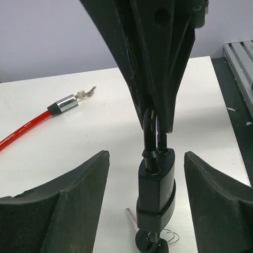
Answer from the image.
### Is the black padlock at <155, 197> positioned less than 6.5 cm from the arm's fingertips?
Yes.

